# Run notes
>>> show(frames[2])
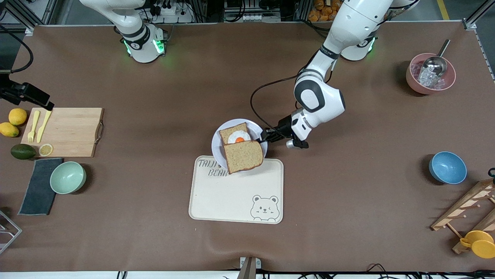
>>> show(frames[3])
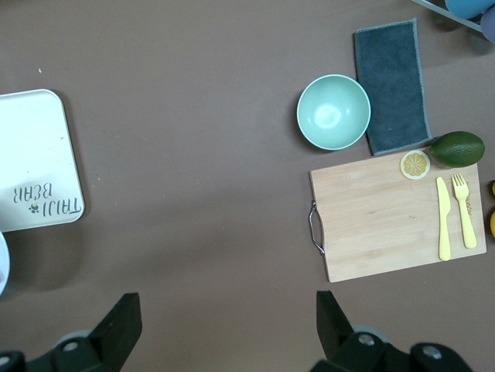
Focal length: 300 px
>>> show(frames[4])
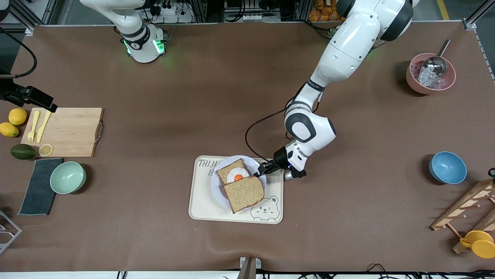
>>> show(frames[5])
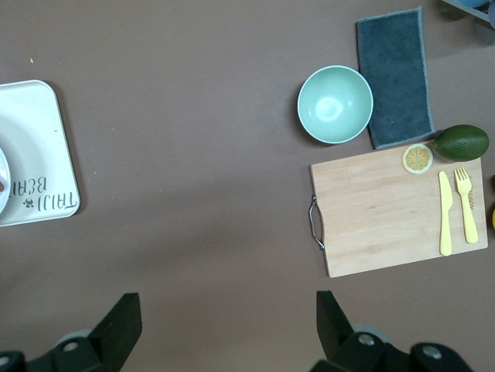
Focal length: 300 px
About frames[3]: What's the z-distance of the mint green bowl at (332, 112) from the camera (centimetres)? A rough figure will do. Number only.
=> 58
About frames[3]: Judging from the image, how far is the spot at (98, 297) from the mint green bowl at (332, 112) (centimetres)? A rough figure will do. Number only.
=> 61
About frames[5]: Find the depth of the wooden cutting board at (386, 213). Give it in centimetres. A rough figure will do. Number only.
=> 59
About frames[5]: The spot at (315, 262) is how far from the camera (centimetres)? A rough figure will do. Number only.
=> 61
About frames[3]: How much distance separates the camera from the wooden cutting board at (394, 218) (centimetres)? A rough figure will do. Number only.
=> 60
